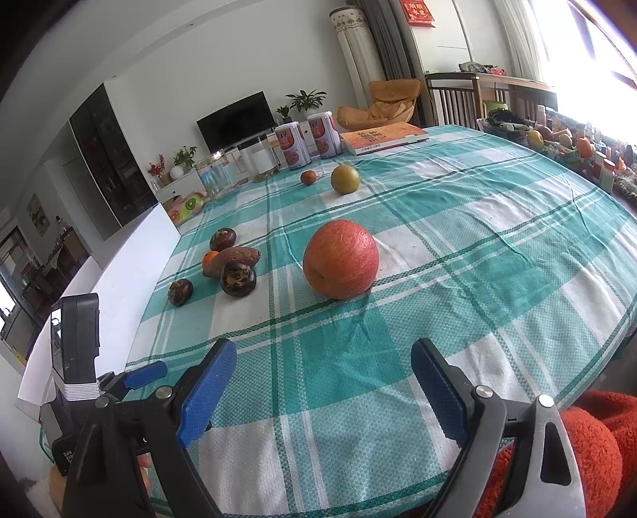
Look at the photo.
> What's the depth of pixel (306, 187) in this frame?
46.9 centimeters
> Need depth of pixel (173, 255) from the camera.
44.3 centimeters
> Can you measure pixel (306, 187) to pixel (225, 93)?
279.3 centimeters
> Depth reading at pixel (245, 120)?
237.9 centimeters
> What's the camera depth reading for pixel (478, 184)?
31.0 centimeters
